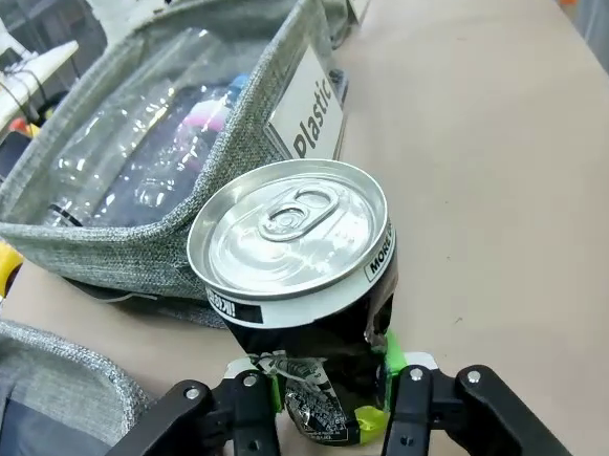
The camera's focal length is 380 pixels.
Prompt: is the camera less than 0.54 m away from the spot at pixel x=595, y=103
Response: Yep.

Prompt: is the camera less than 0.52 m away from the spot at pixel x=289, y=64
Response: Yep.

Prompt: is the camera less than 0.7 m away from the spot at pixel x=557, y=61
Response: Yep.

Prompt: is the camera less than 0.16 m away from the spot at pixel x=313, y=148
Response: Nope.

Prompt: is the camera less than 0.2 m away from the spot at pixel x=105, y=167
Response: Nope.

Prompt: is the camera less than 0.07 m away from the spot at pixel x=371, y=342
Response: Nope.

